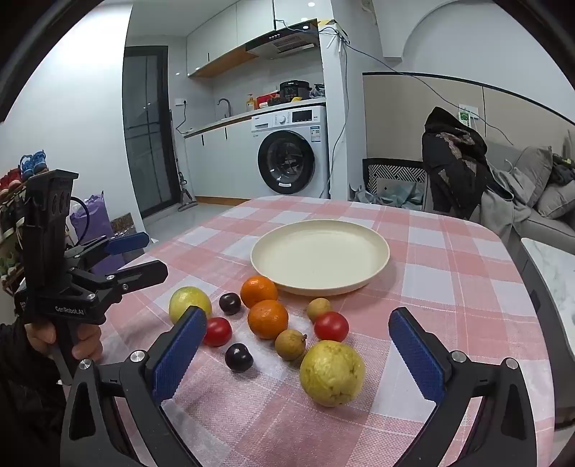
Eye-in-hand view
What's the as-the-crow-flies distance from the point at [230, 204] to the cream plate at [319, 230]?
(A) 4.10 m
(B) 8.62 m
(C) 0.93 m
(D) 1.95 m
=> D
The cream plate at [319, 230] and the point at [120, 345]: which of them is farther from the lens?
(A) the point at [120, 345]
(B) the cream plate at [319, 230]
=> B
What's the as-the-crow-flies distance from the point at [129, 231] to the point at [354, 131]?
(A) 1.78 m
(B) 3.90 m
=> A
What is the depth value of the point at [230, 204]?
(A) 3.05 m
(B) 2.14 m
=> B
